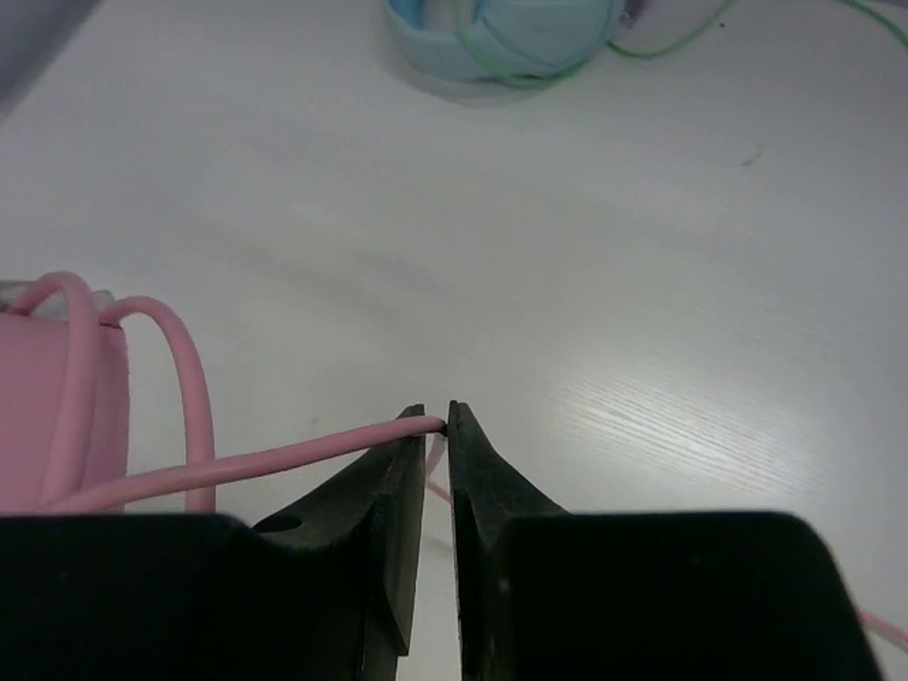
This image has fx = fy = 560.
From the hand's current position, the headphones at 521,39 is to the right.
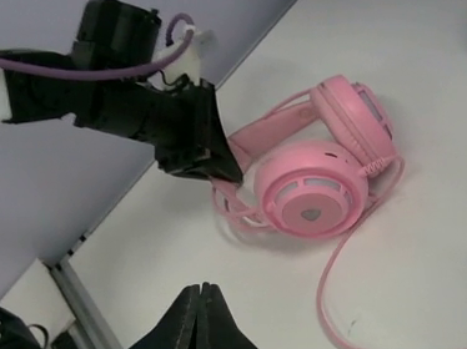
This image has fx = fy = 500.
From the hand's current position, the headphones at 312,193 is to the right.
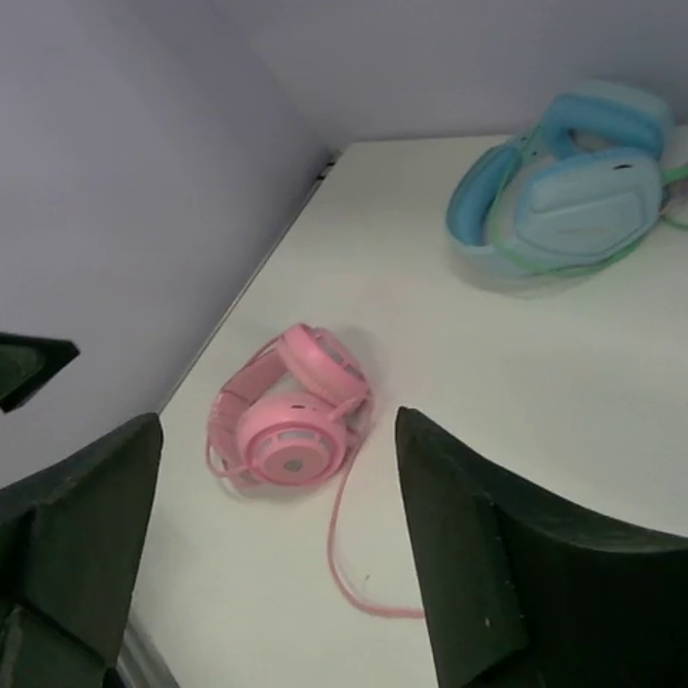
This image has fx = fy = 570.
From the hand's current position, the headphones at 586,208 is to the right.
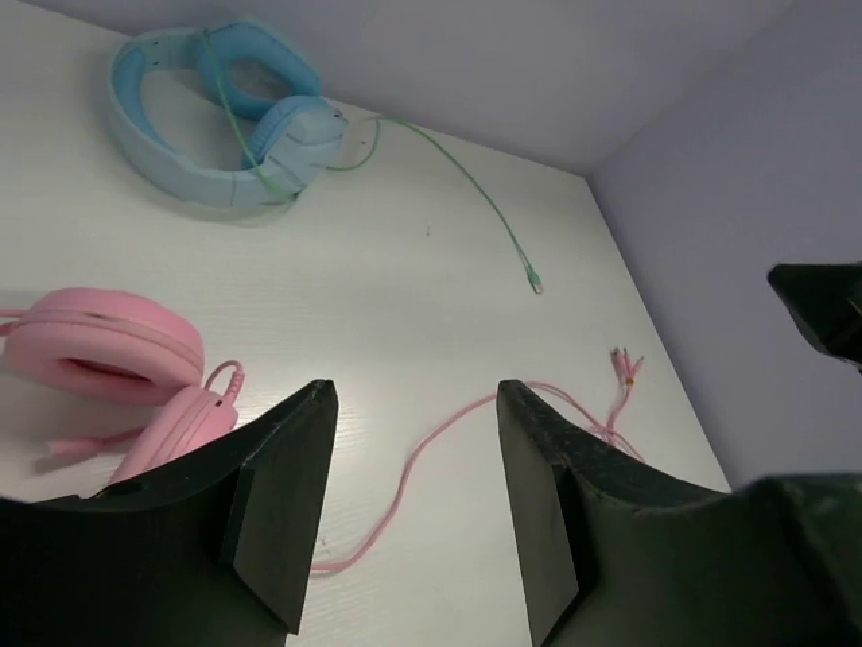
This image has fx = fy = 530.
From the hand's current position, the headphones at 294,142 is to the left.
